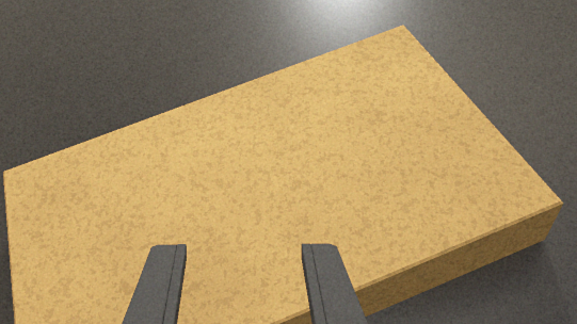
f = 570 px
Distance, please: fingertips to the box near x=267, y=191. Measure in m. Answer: Approximately 0.069 m.
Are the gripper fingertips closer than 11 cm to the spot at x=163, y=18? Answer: no
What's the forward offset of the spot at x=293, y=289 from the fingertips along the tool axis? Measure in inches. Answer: Approximately 1.3 in.
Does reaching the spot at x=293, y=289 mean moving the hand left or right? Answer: Going by the photo, right.
